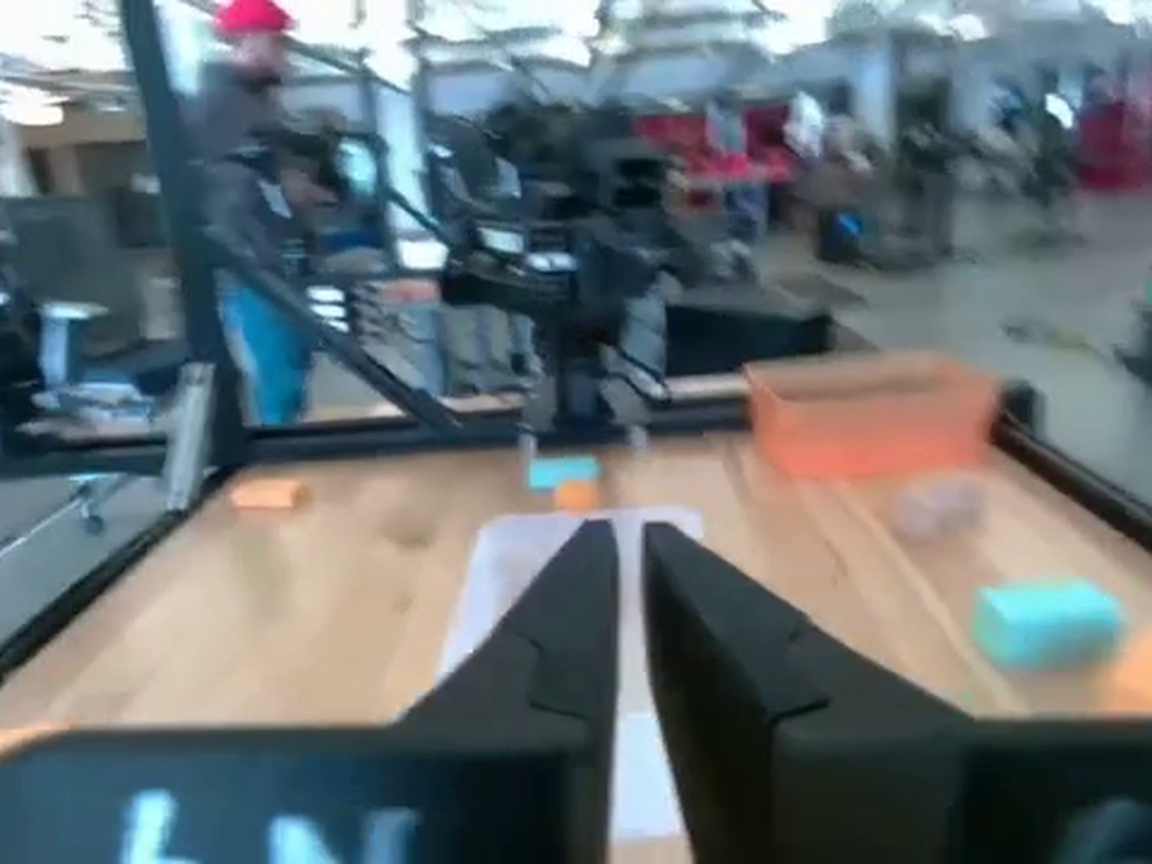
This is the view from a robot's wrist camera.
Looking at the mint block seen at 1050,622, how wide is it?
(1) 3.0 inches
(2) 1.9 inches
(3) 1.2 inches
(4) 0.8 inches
(2)
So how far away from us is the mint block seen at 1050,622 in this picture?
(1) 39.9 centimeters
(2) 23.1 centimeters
(1)
